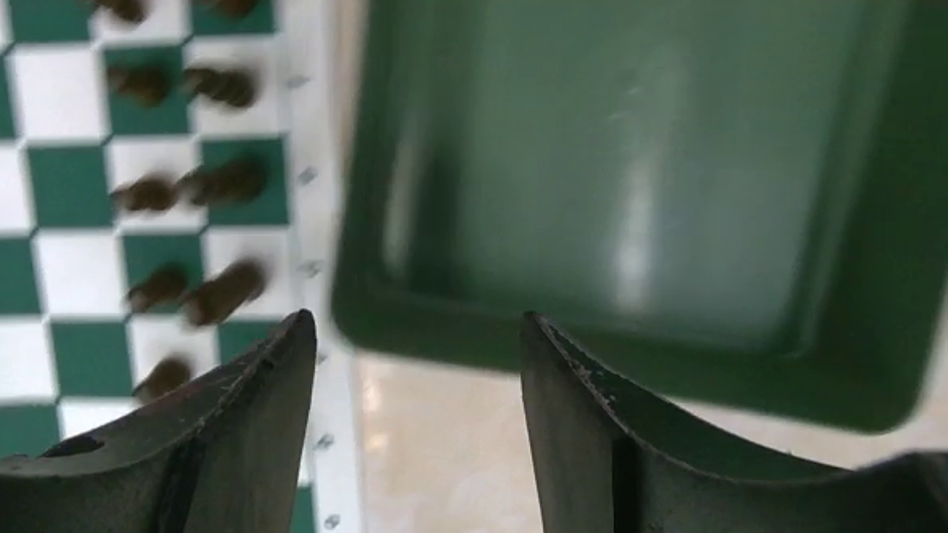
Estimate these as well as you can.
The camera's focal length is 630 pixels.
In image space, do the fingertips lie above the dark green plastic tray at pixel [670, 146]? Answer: No.
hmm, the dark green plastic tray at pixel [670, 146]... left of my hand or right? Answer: Right, I think.
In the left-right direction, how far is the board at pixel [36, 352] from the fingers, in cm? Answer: Approximately 16.7cm to the left.
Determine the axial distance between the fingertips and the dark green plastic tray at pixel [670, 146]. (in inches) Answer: 3.8in.
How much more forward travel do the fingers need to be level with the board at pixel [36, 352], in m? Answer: The board at pixel [36, 352] is 0.056m ahead.
